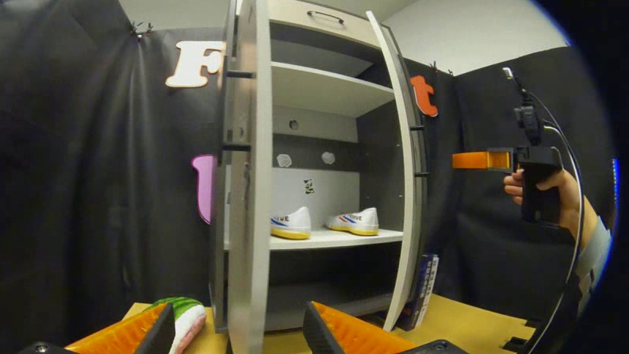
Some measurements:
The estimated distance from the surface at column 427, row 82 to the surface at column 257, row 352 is 141.9 centimeters.
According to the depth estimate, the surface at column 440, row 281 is 112.5 centimeters from the camera.
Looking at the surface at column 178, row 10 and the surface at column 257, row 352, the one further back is the surface at column 178, row 10.
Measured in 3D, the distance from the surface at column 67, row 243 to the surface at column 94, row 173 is 30.2 centimeters.
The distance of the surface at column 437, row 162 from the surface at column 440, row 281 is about 67.4 centimeters.
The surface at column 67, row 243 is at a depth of 38.9 centimeters.
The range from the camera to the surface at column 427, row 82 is 118.0 centimeters.
